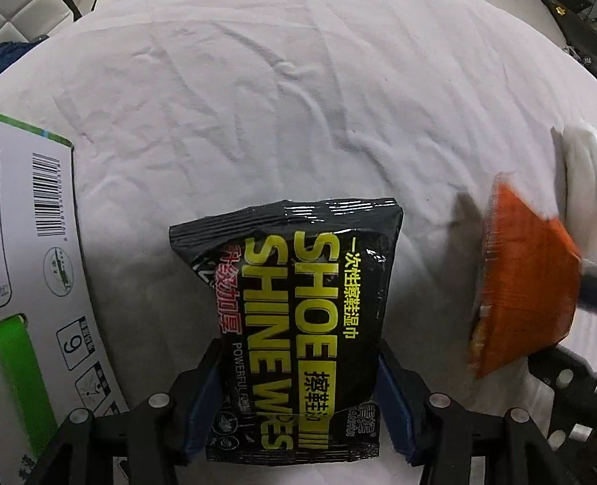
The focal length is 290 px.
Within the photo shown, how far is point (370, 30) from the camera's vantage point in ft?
0.425

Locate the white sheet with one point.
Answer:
(272, 90)

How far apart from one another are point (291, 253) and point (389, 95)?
4.30 inches

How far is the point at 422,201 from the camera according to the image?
143 millimetres

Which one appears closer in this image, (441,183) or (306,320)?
(306,320)

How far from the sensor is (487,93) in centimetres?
14.3

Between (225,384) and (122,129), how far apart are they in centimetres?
13.6

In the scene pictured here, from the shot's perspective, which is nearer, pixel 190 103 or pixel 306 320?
pixel 306 320

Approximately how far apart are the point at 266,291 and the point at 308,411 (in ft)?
0.165

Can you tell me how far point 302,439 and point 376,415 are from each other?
0.104 ft

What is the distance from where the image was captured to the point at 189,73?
0.125m

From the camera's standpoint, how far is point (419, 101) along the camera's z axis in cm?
13.8

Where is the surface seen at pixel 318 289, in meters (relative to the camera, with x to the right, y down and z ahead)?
(0.006, 0.015, 0.090)

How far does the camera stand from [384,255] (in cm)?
9.1

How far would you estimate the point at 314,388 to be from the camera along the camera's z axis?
0.307 feet

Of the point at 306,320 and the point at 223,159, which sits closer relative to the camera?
the point at 306,320

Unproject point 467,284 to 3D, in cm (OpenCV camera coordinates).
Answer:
(10.1, 2.3, 15.0)

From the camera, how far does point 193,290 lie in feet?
0.435
